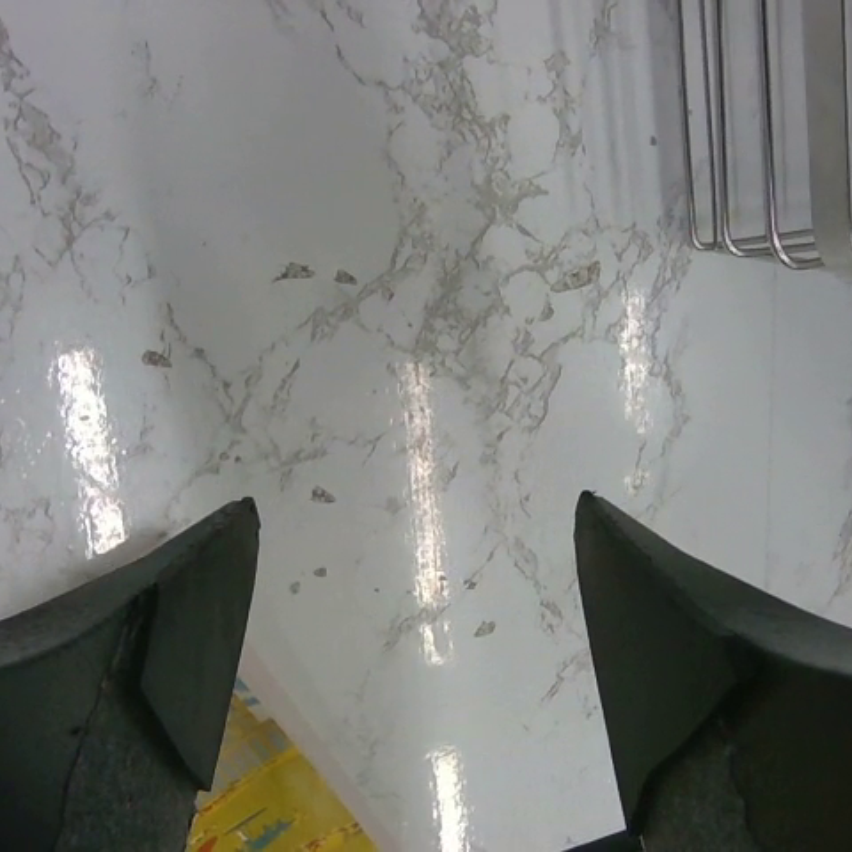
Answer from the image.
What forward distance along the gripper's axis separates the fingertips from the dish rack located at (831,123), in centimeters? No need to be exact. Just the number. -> 13
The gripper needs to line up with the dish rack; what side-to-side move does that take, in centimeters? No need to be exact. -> right 13
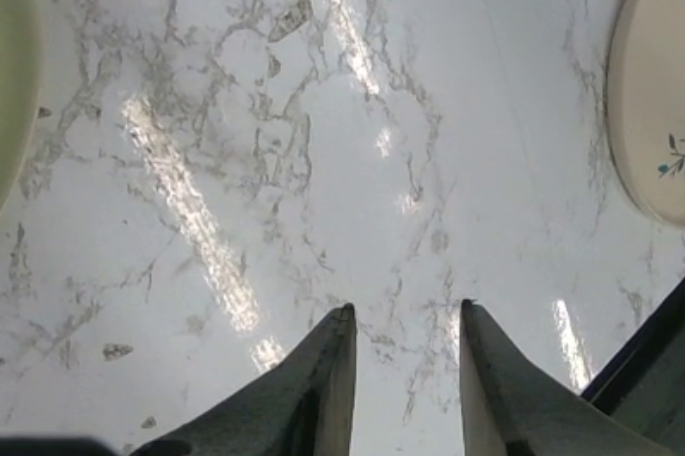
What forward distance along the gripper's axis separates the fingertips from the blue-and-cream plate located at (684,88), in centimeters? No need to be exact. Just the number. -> 31
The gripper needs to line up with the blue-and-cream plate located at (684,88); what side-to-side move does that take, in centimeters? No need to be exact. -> right 20
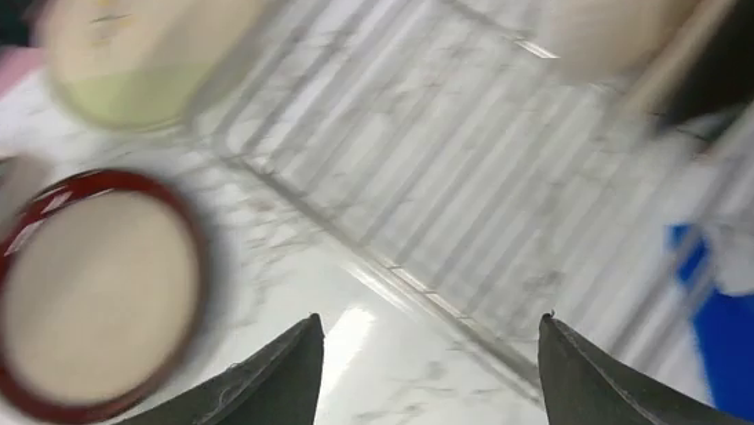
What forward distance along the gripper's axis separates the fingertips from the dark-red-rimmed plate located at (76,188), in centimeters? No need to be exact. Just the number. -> 26
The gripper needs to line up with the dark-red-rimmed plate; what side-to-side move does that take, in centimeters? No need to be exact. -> left 30
